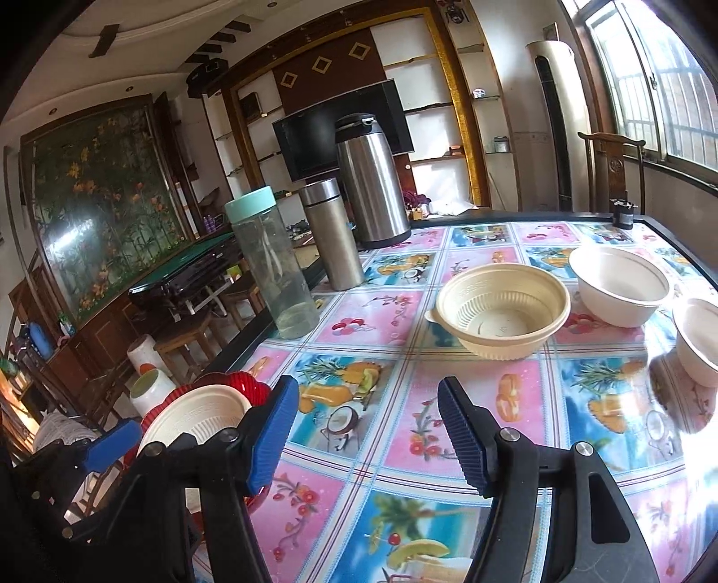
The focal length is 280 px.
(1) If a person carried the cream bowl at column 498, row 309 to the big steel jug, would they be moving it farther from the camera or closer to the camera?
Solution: farther
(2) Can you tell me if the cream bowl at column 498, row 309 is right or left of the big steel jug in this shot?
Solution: right
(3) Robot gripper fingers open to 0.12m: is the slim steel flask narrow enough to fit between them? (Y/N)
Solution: Y
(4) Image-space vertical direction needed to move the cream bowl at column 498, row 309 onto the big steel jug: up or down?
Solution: up
